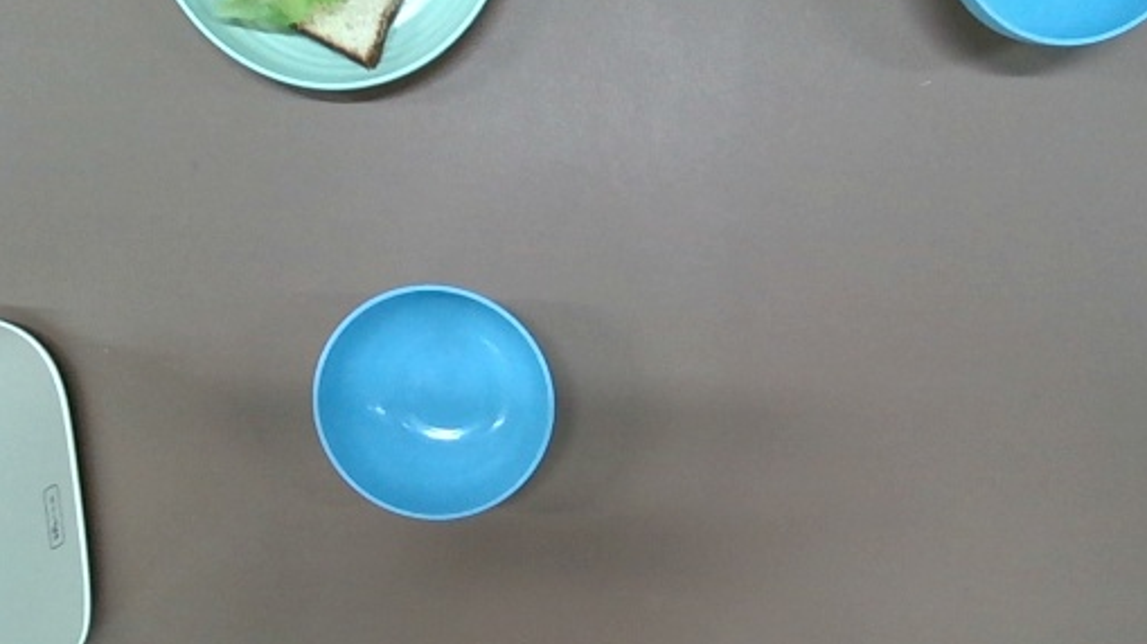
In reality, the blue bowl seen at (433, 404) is 13.9 cm wide.
